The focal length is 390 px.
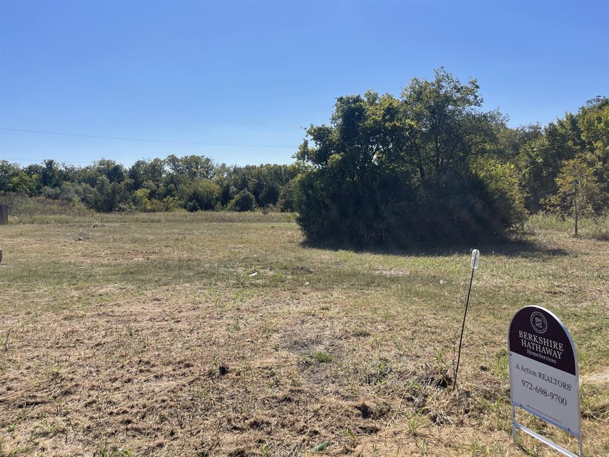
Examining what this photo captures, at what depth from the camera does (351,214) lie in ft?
60.2

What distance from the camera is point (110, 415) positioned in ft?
11.3

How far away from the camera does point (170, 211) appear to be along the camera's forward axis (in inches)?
1853

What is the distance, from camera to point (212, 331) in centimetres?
554

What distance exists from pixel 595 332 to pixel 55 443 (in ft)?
21.3

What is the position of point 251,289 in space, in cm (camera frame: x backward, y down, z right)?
(-830, 130, -113)

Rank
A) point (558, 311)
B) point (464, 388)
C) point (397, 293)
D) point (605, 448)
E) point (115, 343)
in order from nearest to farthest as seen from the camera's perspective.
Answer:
point (605, 448) → point (464, 388) → point (115, 343) → point (558, 311) → point (397, 293)

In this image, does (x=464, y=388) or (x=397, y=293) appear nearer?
(x=464, y=388)

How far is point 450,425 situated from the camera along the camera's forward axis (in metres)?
3.32

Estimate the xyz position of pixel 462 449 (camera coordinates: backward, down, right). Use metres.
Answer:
(-2.98, 1.69, 1.21)

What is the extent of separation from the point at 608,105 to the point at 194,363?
126ft

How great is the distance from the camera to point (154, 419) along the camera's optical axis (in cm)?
339

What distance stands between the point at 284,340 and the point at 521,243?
14426 millimetres

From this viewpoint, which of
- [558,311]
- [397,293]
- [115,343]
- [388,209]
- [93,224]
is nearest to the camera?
[115,343]

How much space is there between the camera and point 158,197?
58.1 m

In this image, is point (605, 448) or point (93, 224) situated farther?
point (93, 224)

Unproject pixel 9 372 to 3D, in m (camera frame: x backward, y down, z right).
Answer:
(-4.26, 1.58, -3.22)

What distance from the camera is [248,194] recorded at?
5156cm

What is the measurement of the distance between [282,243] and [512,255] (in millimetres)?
9466

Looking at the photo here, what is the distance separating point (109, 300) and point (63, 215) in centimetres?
3221

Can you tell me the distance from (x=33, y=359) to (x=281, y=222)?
27.9 meters

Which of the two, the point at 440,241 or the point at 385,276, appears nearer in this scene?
the point at 385,276

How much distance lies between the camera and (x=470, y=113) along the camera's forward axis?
17.8 meters
